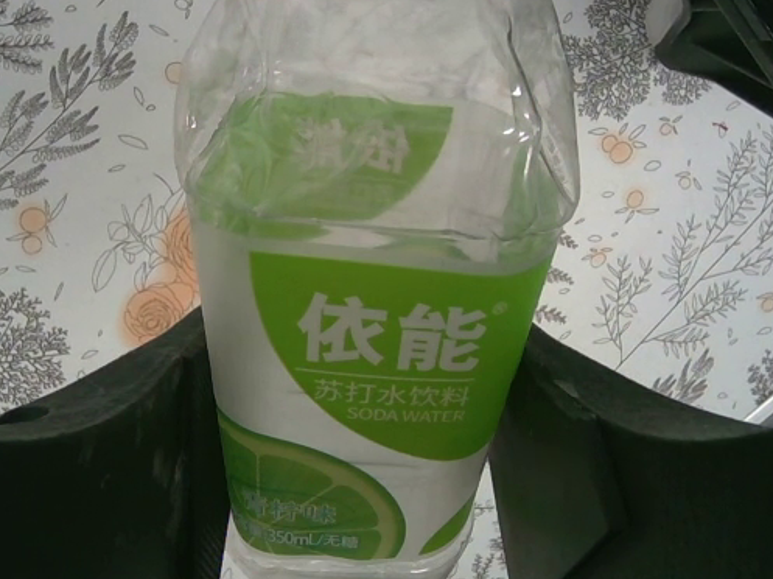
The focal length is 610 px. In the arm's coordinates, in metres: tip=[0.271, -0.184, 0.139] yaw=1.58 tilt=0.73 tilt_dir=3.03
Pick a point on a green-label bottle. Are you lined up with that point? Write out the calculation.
Green-label bottle: pixel (377, 316)
Where the gripper would land, going straight down: (360, 300)
Gap right in the picture ≈ -0.004 m
Gap up in the picture ≈ 0.014 m (measured in the arm's xy plane; from this camera angle, the point appears below the landing spot)
Picture right, in the arm's axes = (cos(yaw), sin(yaw)) = (cos(1.58), sin(1.58)) = (-0.009, 1.000)
Picture up, in the arm's axes = (-sin(yaw), cos(yaw)) = (-1.000, -0.009)
Move = gap right × picture right + gap up × picture up = -0.004 × (-0.009, 1.000) + 0.014 × (-1.000, -0.009) = (-0.014, -0.004) m
Target = tip + move = (0.271, -0.184) + (-0.014, -0.004) = (0.257, -0.188) m
Distance to move = √((-0.014)² + (-0.004)²) = 0.015 m
Lined up (within 0.02 m)? 0.015 < 0.02, so yes
